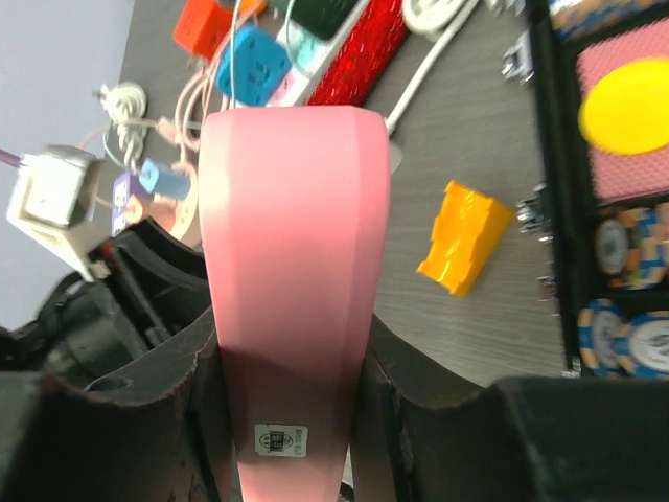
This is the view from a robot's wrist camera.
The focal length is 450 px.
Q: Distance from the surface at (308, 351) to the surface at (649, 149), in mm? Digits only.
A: 226
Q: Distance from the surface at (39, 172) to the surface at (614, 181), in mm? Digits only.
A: 304
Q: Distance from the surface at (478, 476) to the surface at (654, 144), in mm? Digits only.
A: 246
